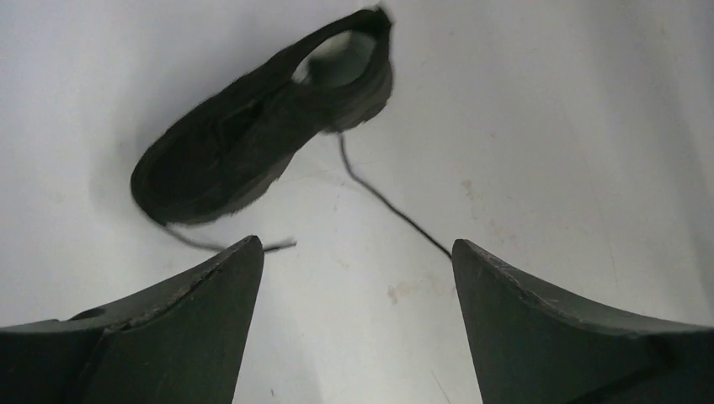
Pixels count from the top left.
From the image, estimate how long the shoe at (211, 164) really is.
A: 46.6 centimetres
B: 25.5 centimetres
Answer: B
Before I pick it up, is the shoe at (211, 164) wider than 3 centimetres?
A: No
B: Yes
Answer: B
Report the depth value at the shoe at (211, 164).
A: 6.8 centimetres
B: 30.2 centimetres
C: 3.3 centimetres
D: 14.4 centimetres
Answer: B
